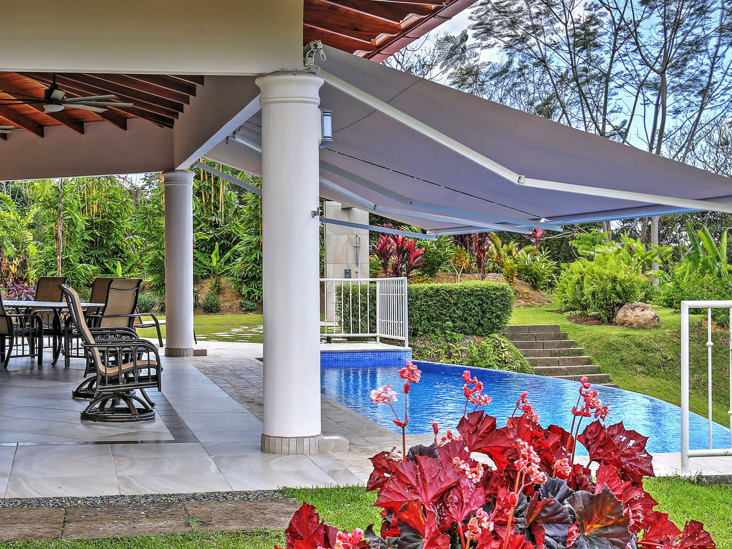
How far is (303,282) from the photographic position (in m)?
7.02

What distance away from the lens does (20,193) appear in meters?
32.7

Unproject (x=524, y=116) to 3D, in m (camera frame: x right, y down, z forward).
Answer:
(1.05, -1.06, 6.48)

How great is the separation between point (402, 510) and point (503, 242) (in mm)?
23215

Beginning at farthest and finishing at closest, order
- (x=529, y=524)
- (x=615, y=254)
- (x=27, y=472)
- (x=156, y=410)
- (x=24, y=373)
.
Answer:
(x=615, y=254) → (x=24, y=373) → (x=156, y=410) → (x=27, y=472) → (x=529, y=524)

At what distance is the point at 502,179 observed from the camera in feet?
25.2

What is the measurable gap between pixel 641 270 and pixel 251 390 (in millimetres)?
13851

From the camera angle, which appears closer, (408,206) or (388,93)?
(388,93)

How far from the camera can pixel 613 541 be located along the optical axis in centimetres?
308

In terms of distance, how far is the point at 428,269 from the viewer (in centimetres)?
2261

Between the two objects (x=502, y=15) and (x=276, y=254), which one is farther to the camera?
(x=502, y=15)

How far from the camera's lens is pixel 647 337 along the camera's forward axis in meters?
18.8

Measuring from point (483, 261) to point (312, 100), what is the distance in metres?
16.8

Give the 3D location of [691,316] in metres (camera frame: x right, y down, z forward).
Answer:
(6.85, 0.87, 20.98)

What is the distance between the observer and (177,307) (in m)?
14.7

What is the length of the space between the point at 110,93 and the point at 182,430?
5.47 meters

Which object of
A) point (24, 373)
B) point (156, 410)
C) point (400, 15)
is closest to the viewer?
point (400, 15)

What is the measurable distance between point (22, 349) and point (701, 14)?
72.5ft

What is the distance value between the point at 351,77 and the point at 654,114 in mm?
24424

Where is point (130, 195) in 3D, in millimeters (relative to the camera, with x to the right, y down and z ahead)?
(-6983, -2338, 28041)

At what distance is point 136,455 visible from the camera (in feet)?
22.9

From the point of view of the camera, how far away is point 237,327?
23.0 m

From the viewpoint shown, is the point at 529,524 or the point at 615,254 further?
the point at 615,254
